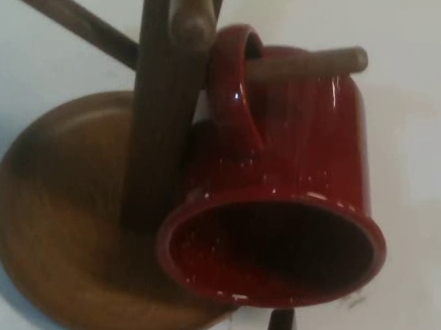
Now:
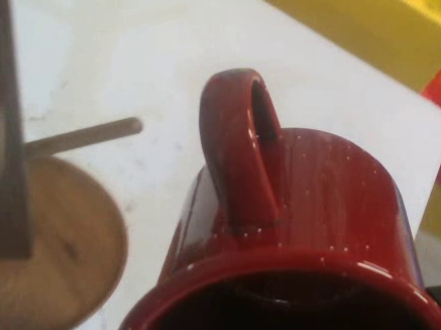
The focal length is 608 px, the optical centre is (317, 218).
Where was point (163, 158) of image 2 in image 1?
hidden
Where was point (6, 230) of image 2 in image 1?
[143, 187]
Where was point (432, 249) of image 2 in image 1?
out of view
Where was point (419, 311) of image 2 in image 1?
moved
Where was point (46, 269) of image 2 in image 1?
hidden
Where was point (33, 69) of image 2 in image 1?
hidden
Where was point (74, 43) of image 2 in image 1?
out of view
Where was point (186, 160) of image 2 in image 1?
hidden
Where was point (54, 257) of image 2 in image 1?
hidden
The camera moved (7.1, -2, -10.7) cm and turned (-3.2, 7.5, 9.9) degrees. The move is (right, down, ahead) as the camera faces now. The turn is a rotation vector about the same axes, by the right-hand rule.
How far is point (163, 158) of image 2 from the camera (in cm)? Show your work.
Same point in image 1: hidden, so can't triangulate
Depth: about 51.5 cm
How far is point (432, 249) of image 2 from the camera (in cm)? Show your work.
Same point in image 1: out of view, so can't triangulate
Depth: about 133.0 cm
